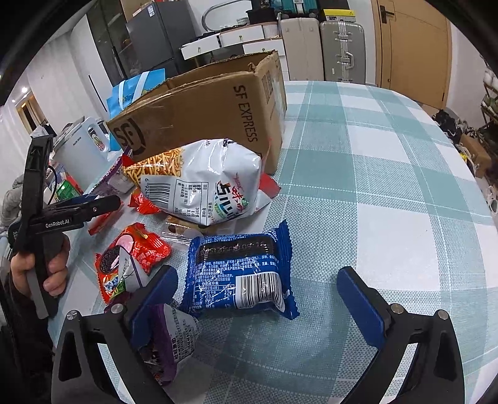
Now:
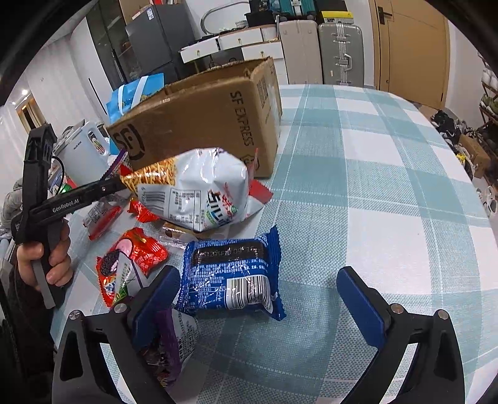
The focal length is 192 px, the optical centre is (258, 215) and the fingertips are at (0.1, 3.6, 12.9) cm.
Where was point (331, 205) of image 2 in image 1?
[340, 200]
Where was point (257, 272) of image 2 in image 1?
[268, 269]
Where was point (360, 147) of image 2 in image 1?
[365, 144]
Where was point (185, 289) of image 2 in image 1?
[190, 288]
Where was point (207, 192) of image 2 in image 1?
[215, 184]
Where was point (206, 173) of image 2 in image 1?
[214, 164]
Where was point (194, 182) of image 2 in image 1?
[202, 173]
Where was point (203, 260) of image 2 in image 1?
[210, 256]
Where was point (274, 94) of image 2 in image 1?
[279, 89]
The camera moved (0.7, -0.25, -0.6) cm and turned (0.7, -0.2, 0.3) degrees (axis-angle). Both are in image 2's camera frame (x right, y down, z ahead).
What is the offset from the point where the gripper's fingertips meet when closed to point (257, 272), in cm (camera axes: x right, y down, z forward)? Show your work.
In image 1: (268, 269)
Lens distortion: small
Without the rotation = (268, 269) rotated by (-0.7, 0.2, -0.3) degrees = (269, 271)
Disparity in x = 269 - 257 = 12 px
Pixels from centre = 269 - 258 = 11 px
Depth = (focal length · move right - pixels from centre · move ahead) / disparity = (192 · 0.7 - 11 · (-0.6)) / 12 = (134.4 - (-6.6)) / 12 = 141 / 12 = 11.8 cm
Right of the camera = (x - centre x) · depth / focal length = (257 - 258) · 11.8 / 192 = -0.1 cm
Down from the camera = (y - centre y) · depth / focal length = (272 - 215) · 11.8 / 192 = 3.5 cm
Offset = (right, down, depth) - fingertips = (-0.1, 3.5, 11.8) - (0.1, 3.6, 12.9) = (-0.2, -0.1, -1.1) cm
Would closing now pinch that exact spot? yes
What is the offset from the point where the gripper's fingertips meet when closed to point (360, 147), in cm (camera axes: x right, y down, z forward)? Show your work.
In image 1: (365, 144)
Lens distortion: too large to triangulate
Depth by eye ≈ 21.7 cm
Right of the camera ≈ 13.6 cm
Down from the camera ≈ -9.0 cm
Offset = (right, down, depth) - fingertips = (13.6, -9.0, 21.7) - (0.1, 3.6, 12.9) = (13.5, -12.6, 8.8) cm
Would closing now pinch that exact spot? no
